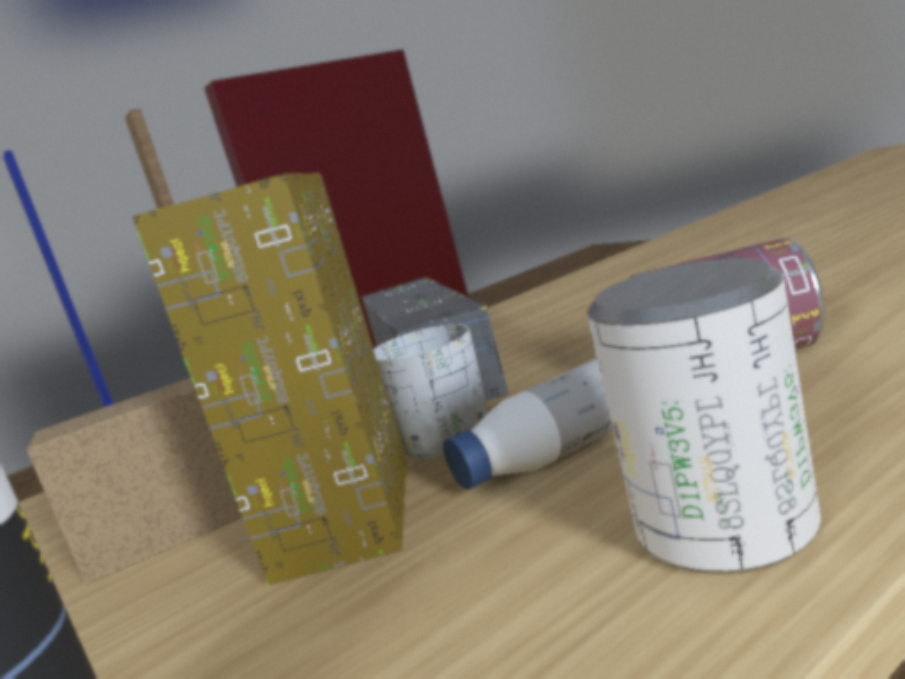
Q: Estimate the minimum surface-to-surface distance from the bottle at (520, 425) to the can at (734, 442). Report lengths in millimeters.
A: 69
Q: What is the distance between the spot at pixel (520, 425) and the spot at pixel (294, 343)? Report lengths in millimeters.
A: 131
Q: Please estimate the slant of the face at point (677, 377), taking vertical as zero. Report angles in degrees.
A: 0
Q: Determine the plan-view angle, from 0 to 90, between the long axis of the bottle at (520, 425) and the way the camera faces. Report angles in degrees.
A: 65
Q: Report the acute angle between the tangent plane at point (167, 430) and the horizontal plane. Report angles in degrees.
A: 90
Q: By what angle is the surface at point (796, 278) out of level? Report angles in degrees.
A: 61
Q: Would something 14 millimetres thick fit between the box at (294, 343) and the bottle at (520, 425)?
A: yep
